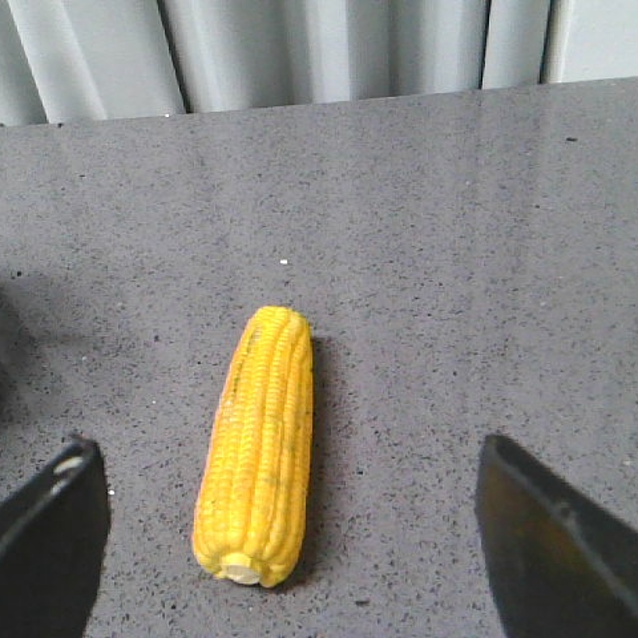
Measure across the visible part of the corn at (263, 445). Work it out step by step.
True span ≈ 4.9 cm
Endpoints: (210, 439), (311, 451)
Span in the image = √((311 - 210)² + (451 - 439)²) = 102 px
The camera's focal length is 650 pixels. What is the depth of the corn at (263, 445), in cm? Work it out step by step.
Distance from the camera = focal length · true span / span in the image = 650 · 4.9 / 102 = 31.2 cm
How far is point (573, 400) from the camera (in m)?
0.356
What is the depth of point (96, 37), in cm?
62.6
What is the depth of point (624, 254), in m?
0.437
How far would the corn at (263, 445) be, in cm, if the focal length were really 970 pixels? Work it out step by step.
Distance from the camera = focal length · true span / span in the image = 970 · 4.9 / 102 = 46.6 cm
